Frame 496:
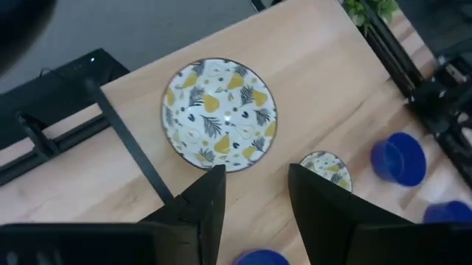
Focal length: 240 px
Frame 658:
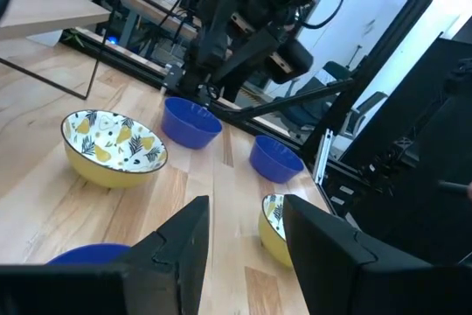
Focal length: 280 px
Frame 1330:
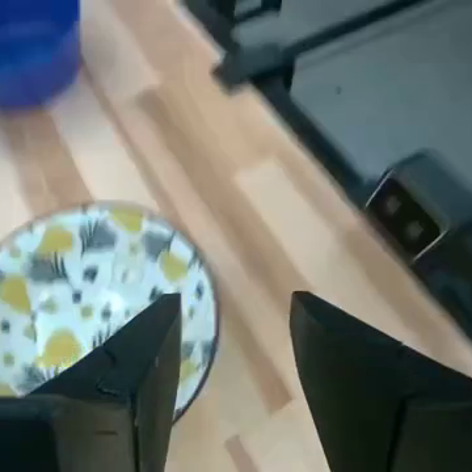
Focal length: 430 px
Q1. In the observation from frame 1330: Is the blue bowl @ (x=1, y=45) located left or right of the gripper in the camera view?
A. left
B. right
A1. A.

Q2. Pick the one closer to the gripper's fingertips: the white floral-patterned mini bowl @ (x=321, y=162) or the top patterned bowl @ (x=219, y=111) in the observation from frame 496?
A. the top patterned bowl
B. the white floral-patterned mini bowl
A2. A.

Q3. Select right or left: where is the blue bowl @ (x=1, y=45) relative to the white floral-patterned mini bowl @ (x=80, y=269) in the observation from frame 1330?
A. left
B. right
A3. A.

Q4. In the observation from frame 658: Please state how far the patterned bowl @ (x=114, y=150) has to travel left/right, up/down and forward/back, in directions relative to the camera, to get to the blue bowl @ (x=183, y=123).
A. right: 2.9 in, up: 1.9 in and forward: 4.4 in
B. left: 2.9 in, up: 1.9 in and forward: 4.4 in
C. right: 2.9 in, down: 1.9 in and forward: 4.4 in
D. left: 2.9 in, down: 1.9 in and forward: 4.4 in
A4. A.

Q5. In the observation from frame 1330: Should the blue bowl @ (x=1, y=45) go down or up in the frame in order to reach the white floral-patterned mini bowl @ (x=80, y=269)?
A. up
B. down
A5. B.

